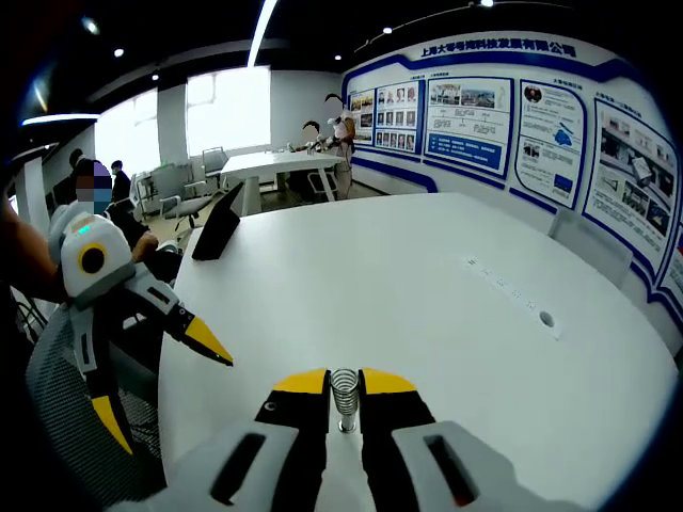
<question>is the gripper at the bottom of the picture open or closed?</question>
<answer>it's mostly closed, with its yellow-tipped jaws pinched around something.</answer>
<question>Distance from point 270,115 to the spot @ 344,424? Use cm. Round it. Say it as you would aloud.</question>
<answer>Four hundred sixty-five centimetres</answer>
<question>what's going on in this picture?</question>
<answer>a gripper with yellow tips is holding a metal spring over a white table in an office, with another gripper on the left, people in the background and posters on the wall.</answer>
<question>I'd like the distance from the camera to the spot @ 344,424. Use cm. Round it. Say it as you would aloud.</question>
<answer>Sixteen centimetres</answer>
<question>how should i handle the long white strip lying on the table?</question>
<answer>grip it gently across its narrow width</answer>
